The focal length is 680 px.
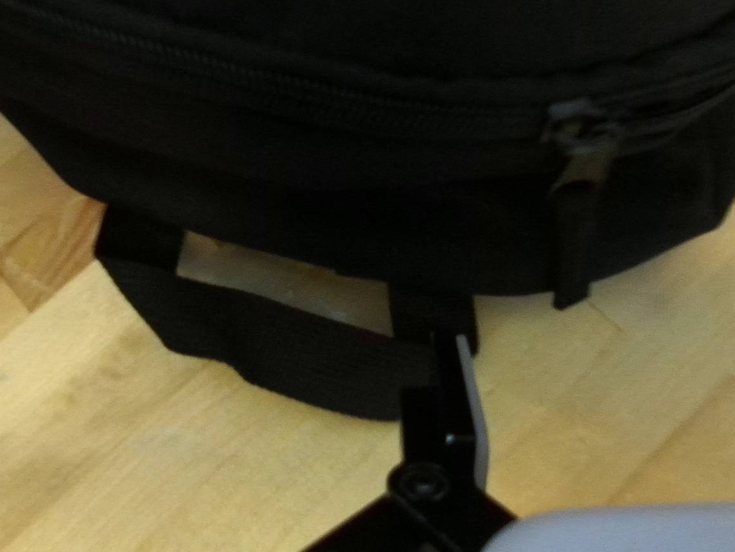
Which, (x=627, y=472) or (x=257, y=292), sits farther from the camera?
(x=257, y=292)

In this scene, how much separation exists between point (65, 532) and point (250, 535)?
2.23 inches

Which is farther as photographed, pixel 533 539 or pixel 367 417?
pixel 367 417

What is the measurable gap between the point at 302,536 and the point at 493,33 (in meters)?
0.142

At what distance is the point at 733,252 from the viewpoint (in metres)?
0.207

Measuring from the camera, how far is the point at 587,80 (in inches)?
5.28

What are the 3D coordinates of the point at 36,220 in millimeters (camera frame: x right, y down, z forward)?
(-116, -19, 240)

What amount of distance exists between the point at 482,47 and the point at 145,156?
3.67 inches

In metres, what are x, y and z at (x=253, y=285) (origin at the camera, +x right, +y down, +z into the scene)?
(-0.037, 0.003, 0.222)

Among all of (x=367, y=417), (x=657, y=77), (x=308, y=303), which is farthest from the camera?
(x=308, y=303)

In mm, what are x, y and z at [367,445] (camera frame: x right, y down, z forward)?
(0, 51, 198)

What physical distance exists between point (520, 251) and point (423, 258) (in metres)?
0.025

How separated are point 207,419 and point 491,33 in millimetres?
140

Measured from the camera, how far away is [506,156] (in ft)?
0.482

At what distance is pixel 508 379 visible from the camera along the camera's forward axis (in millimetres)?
201

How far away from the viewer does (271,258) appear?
0.225 meters

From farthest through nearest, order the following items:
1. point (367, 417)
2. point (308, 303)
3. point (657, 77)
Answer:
point (308, 303) > point (367, 417) > point (657, 77)

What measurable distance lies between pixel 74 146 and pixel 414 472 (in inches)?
5.28

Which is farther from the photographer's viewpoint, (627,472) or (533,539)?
(627,472)

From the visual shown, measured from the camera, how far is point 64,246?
0.771 ft

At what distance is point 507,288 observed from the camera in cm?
18.4

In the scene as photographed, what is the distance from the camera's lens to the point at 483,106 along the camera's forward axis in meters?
0.135

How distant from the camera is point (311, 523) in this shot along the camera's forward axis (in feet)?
0.629
